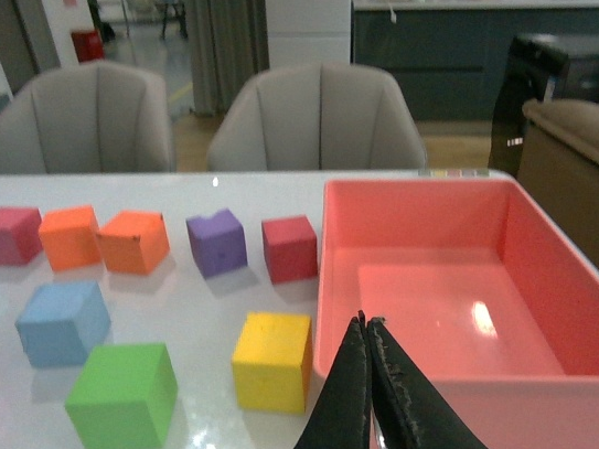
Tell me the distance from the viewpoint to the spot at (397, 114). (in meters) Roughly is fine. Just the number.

0.97

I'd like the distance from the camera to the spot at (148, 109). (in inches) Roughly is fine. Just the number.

41

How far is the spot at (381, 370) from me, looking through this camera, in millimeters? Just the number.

79

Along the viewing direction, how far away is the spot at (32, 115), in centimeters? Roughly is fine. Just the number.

107

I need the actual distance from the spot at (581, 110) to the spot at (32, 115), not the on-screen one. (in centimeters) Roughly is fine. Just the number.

161

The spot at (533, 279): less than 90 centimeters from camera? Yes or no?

Yes.

